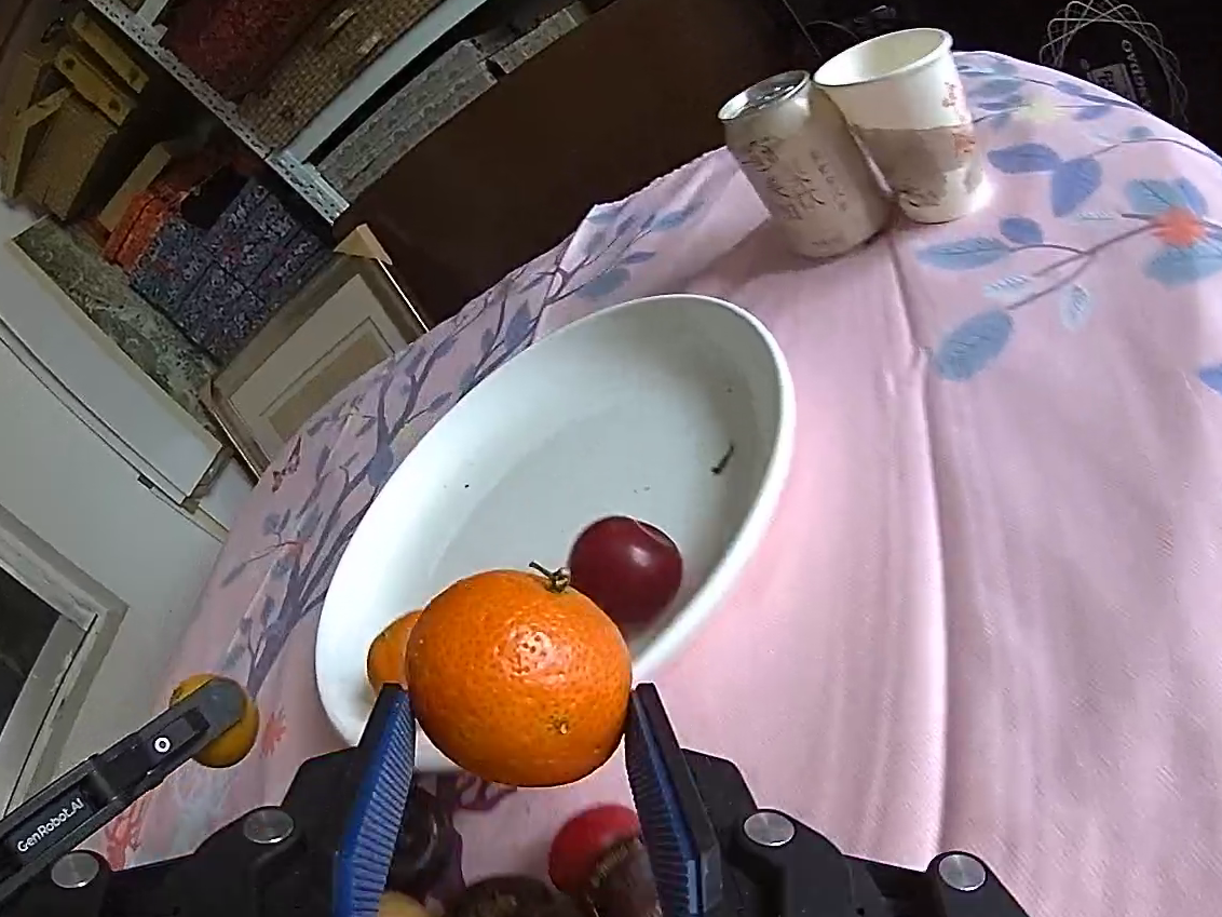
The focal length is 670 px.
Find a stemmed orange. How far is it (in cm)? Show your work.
Pixel: (517, 679)
Edges: (408, 677), (629, 677)
Apparent size = 629 - 408 = 221 px
Real size ≈ 4.0 cm
Distance from the camera = focal length · real size / apparent size = 670 · 4.0 / 221 = 12.1 cm
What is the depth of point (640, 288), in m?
0.411
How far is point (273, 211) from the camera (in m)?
1.252
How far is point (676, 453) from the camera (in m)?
0.283
